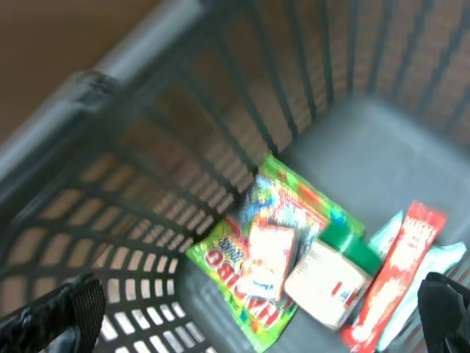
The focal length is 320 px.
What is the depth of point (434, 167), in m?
0.39
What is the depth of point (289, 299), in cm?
35.0
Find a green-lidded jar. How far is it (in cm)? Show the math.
Pixel: (328, 280)
Edges: (306, 311), (361, 240)
Apparent size = √((361 − 306)² + (311 − 240)²) = 90 px
Real size ≈ 8.3 cm
Distance = focal length × real size ÷ apparent size = 320 × 8.3 ÷ 90 = 29.5 cm
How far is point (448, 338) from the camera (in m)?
0.08
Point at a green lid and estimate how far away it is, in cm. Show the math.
Pixel: (337, 235)
Edges: (327, 227), (380, 265)
Apparent size = √((380 − 327)² + (265 − 227)²) = 65 px
Real size ≈ 6.2 cm
Distance = focal length × real size ÷ apparent size = 320 × 6.2 ÷ 65 = 30.5 cm
